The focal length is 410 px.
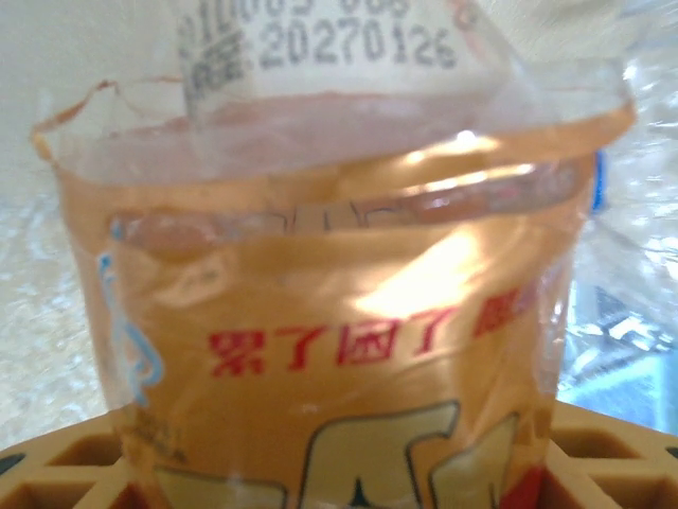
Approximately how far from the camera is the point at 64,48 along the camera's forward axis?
0.418 ft

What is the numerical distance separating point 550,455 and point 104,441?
7.3cm

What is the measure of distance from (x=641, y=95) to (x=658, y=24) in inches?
0.89

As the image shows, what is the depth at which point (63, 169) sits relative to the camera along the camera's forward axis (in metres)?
0.138

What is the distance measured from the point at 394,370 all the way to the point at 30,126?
0.482 feet

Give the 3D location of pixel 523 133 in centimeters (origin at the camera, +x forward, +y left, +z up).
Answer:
(15.0, -6.9, 4.3)

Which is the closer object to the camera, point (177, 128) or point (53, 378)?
point (177, 128)

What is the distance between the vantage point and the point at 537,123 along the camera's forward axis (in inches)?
5.90

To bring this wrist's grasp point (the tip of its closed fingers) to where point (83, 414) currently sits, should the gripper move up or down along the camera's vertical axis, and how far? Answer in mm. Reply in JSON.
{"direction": "down", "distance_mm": 33}

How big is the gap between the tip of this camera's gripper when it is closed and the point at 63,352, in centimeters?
12.7

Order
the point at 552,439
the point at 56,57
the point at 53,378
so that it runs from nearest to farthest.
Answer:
the point at 552,439, the point at 56,57, the point at 53,378

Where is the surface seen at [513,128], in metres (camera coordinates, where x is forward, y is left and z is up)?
(0.150, -0.065, 0.045)

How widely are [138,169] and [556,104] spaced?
14.8 centimetres

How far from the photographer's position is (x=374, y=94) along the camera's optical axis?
14.1cm

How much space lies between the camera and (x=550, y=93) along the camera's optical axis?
147 mm

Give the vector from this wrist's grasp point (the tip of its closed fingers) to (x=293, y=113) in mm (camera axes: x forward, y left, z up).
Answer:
(45, 15, 81)

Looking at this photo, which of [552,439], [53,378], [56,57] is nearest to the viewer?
[552,439]

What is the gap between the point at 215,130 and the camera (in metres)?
0.137

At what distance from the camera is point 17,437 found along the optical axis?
6.72 inches

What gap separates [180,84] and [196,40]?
1.4 cm

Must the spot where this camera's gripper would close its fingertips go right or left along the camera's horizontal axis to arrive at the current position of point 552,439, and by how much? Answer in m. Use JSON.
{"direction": "right", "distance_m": 0.036}

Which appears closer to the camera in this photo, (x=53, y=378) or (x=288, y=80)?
(x=288, y=80)

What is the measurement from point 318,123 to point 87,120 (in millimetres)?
76

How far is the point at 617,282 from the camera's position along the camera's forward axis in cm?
17.3

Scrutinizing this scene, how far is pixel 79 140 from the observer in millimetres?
136

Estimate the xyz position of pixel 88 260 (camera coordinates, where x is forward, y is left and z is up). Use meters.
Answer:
(0.143, 0.086, -0.003)

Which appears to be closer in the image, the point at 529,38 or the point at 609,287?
the point at 529,38
